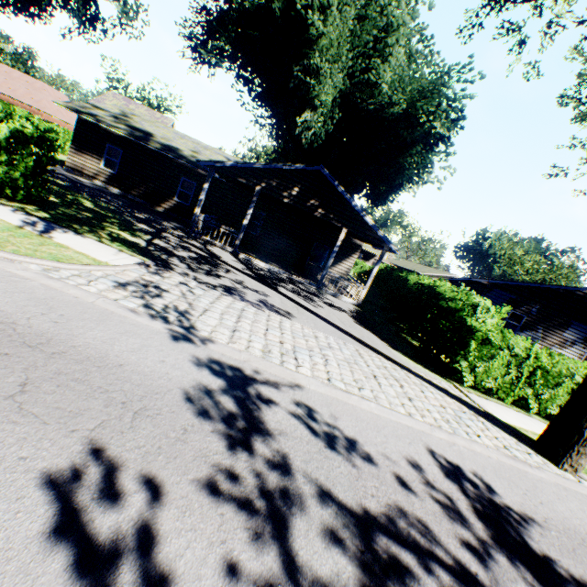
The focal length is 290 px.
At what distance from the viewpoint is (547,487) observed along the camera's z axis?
5477 millimetres

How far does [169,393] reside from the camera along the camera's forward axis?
3.62 meters

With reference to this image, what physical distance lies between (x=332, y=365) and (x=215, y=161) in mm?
11956

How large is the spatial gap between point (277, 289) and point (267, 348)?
20.2ft

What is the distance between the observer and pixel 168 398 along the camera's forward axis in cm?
354

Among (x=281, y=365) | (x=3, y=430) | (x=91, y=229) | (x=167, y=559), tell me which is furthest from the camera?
(x=91, y=229)

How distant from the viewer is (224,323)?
6.30 meters

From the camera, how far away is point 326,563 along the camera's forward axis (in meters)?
2.50

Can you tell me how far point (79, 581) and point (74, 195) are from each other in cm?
1490

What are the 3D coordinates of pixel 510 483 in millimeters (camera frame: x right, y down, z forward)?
(3713, 3257, 5023)

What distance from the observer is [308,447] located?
3783 millimetres

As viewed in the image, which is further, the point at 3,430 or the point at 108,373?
the point at 108,373

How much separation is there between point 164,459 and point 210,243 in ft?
45.9

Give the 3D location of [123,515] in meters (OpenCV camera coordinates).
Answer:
(-1.28, 1.66, 2.21)

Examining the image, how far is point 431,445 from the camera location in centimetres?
515

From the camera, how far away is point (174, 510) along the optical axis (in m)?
2.39

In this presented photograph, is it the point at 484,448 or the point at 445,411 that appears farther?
the point at 445,411

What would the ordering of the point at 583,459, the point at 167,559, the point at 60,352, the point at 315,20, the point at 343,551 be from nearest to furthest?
the point at 167,559 → the point at 343,551 → the point at 60,352 → the point at 583,459 → the point at 315,20

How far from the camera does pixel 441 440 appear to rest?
215 inches

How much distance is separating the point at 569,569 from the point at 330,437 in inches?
129

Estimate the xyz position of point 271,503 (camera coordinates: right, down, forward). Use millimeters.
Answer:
(-206, 2014, 2809)

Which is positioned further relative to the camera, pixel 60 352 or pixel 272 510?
pixel 60 352

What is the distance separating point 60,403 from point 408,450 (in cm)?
473
